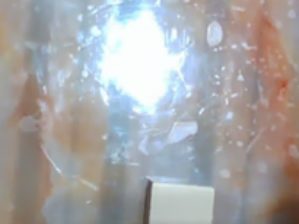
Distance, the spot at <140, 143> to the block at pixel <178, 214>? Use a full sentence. distance from the spot at <140, 143> to the block at pixel <178, 214> is roughly 4.8 centimetres
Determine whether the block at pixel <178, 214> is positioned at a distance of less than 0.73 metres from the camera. yep
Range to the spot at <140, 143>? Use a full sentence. In this image, the depth of the spot at <140, 143> is roughly 34.2 centimetres.
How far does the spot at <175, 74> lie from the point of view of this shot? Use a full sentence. The estimated depth of the spot at <175, 74> from the camera is 34.5 centimetres.
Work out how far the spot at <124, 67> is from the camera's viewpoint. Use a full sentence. Measured from the camera, the spot at <124, 67> is 34.3 centimetres away.
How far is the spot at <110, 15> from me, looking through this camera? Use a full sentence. The estimated depth of the spot at <110, 15> from the camera is 34.4 centimetres.
